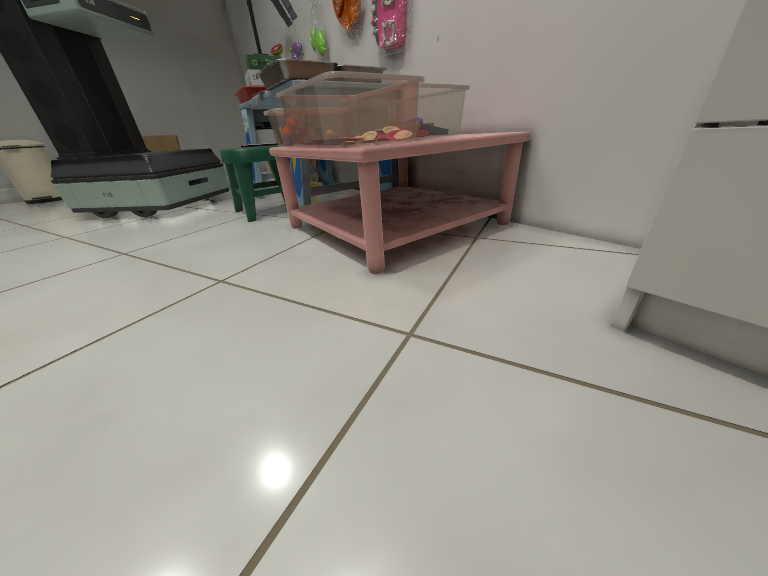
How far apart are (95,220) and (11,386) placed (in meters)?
1.360

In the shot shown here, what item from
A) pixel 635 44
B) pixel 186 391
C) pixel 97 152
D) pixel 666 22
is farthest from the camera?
pixel 97 152

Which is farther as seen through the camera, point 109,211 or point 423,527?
point 109,211

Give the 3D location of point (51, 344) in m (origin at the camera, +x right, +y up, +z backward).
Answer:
(-0.591, -0.100, -0.493)

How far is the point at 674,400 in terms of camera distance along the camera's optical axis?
12.82 inches

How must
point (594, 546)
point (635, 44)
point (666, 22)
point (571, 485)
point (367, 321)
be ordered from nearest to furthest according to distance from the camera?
point (594, 546) < point (571, 485) < point (367, 321) < point (666, 22) < point (635, 44)

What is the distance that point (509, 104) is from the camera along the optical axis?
82.9 cm

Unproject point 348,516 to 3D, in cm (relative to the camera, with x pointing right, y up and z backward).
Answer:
(-3.1, -20.2, -24.6)

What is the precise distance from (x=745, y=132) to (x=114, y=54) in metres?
3.365

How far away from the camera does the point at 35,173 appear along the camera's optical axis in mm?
1868

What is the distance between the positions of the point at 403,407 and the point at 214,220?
4.072 ft

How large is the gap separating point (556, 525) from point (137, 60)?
3.418 metres

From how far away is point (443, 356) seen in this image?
1.347ft

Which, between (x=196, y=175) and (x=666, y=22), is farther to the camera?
(x=196, y=175)

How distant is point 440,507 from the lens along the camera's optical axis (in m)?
0.248

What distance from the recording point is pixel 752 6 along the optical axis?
0.249 meters

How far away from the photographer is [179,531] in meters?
0.243

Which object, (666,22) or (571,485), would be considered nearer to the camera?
(571,485)

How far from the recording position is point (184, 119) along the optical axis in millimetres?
2426

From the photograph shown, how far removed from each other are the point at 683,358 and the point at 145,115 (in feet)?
11.113

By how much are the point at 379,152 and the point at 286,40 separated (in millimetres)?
1859

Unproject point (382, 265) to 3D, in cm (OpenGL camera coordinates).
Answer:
(-0.4, 5.3, -65.4)

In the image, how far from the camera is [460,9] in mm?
850
